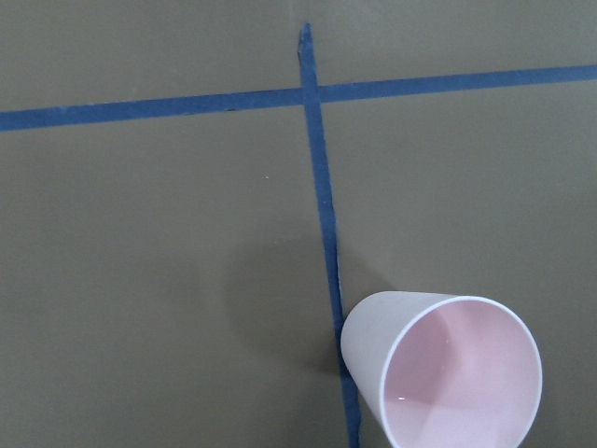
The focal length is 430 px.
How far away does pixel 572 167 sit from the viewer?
0.967ft

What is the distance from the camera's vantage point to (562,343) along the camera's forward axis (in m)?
0.29

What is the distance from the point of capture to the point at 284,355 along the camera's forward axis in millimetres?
254

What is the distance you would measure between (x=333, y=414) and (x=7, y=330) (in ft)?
0.61

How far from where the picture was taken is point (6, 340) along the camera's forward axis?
22.3cm

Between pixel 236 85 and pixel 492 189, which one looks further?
pixel 492 189

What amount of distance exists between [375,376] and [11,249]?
0.19m

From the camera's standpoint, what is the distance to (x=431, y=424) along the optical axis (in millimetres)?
234

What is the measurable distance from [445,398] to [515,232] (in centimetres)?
11.8

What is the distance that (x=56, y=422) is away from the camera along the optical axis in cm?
22.8

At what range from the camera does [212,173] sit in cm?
24.4

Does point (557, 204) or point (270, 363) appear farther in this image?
point (557, 204)

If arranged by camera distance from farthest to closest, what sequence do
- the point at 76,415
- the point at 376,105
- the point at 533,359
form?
the point at 376,105, the point at 76,415, the point at 533,359

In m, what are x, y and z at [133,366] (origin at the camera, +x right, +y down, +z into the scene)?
(-0.090, 0.076, 0.236)

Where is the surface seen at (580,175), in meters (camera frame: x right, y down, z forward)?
(0.193, -0.035, 0.296)

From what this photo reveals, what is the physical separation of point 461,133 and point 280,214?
0.421ft

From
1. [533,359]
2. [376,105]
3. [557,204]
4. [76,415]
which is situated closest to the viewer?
[533,359]

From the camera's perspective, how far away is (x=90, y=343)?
0.23 m

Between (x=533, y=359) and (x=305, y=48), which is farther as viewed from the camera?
(x=305, y=48)

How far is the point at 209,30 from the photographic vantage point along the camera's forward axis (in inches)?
9.60

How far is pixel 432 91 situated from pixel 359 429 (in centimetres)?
21.4

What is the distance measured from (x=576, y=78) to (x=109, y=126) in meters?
0.30

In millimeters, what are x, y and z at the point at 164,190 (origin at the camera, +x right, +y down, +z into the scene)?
(-74, -20, 239)
